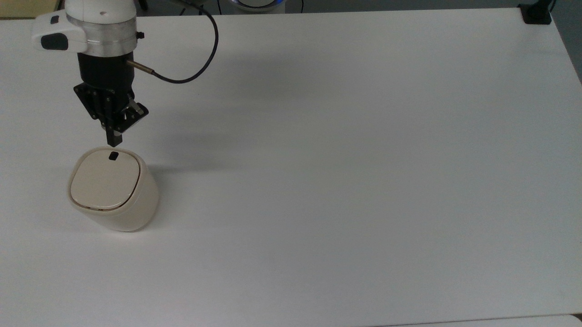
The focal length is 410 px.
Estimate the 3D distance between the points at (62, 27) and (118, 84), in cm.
10.1
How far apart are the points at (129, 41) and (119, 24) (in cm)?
3.1
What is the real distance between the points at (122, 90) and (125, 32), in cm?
9.3
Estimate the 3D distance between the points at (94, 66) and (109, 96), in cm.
6.1
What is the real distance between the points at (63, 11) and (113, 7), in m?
0.085
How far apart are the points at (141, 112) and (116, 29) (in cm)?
13.4
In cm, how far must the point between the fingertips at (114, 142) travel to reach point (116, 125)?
5.0
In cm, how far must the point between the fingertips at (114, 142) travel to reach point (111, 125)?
5.0
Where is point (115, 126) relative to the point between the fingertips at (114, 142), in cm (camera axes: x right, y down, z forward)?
1.9, -2.5, -3.9
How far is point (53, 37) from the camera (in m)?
0.514
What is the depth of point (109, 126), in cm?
65.0
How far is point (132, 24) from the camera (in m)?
0.546
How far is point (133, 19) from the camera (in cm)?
54.6
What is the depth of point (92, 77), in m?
0.566
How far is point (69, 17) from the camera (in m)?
0.513
